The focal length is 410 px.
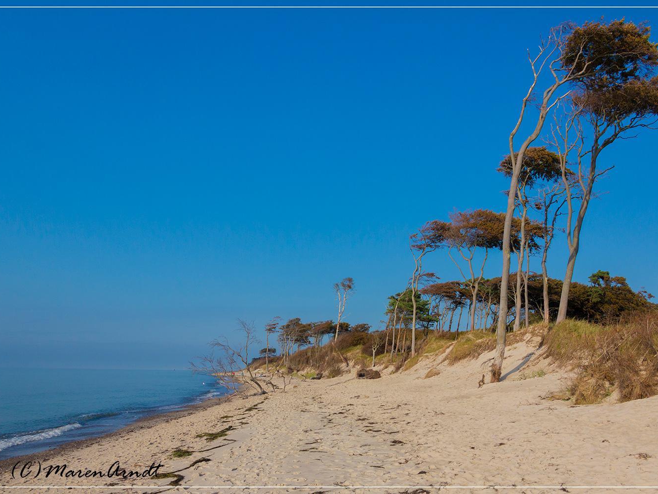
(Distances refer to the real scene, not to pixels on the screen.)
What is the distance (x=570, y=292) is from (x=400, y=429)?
2891 centimetres

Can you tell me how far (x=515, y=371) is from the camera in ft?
50.4

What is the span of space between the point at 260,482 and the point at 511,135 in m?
16.1

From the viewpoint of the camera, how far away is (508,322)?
3772cm

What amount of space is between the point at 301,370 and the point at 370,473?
44.4 m

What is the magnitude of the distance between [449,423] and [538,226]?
2088 centimetres

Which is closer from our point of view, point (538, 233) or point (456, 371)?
point (456, 371)

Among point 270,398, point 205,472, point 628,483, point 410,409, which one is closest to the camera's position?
point 628,483

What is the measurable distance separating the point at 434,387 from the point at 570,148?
13295mm

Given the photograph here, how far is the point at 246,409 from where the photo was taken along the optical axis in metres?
18.7

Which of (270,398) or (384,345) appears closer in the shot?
(270,398)

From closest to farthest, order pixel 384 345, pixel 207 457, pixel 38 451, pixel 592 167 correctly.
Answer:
pixel 207 457 < pixel 38 451 < pixel 592 167 < pixel 384 345

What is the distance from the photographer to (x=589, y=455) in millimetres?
5998

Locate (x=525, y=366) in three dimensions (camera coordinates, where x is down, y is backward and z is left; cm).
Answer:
(461, -1541, -761)

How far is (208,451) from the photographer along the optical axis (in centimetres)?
938

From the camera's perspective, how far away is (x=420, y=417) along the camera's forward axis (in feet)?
35.4

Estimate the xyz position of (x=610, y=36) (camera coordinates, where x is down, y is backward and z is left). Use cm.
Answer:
(-837, -1582, -1123)

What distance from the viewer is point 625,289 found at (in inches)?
1270

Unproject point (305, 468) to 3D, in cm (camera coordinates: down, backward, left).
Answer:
(374, -685, 38)

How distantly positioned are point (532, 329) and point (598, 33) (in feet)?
41.9

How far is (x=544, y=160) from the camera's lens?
23.5 meters

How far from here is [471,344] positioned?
21.4m

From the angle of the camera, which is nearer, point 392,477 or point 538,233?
point 392,477
